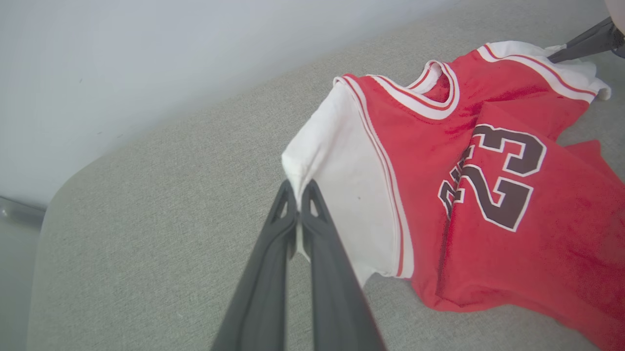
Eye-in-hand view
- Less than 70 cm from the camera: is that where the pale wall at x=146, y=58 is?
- yes
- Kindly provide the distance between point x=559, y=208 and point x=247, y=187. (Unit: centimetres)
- 31 cm
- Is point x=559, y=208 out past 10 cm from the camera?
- yes
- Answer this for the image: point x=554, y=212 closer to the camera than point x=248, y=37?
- yes
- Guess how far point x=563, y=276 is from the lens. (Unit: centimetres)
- 19 cm
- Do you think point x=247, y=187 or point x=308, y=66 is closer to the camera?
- point x=247, y=187
